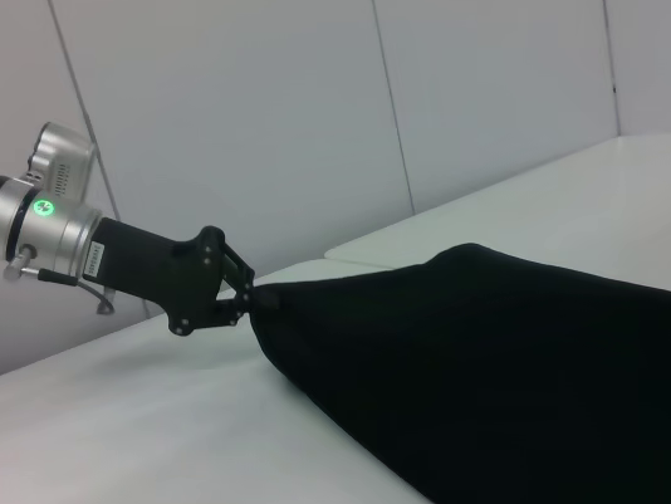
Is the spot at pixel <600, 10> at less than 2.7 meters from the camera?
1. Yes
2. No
1
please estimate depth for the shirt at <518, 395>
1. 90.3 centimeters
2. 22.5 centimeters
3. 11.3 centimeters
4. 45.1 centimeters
4
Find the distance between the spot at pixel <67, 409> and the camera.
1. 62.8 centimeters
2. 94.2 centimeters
1
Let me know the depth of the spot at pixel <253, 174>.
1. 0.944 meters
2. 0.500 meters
1
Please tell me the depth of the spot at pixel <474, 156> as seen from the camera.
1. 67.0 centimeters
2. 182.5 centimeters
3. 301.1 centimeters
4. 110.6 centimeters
4
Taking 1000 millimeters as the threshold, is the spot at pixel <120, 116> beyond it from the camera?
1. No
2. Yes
1
